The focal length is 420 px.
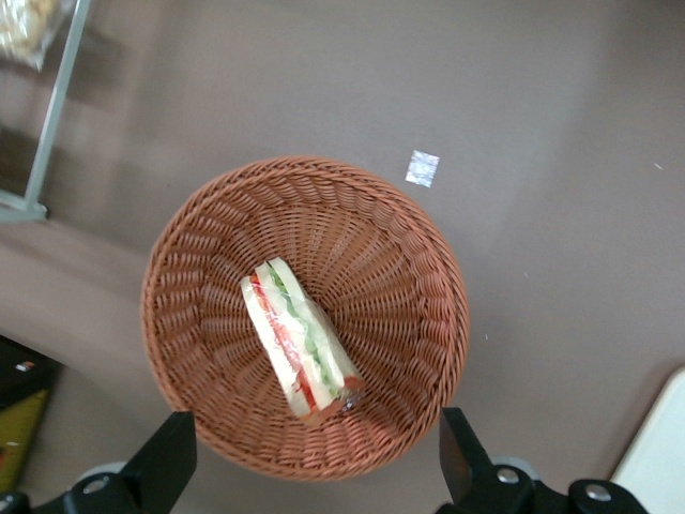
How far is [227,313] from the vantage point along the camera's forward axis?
1.364 ft

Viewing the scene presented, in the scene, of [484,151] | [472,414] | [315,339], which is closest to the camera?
[315,339]

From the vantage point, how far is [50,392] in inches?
17.97

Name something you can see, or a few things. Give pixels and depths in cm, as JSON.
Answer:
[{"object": "round reddish-brown basket", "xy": [408, 268], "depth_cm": 40.1}, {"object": "sandwich", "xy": [299, 344], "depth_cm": 32.8}]

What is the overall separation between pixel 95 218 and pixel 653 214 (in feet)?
1.813

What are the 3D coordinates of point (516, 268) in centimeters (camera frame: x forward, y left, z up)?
(40.3, -16.6, -0.5)

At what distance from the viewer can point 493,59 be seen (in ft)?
1.262

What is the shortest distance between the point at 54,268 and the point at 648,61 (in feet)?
2.030

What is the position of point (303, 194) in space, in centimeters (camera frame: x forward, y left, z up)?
(38.6, 3.9, 6.4)

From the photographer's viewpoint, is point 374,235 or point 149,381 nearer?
point 374,235

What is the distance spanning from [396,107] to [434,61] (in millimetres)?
54

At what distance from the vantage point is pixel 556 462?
16.55 inches

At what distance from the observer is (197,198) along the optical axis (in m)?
0.365

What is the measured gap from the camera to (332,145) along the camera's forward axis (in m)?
0.404

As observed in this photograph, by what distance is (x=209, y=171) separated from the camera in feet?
1.366

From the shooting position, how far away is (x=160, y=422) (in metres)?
0.450

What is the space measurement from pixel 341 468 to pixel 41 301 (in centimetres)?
36.3

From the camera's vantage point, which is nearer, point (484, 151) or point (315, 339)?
point (315, 339)
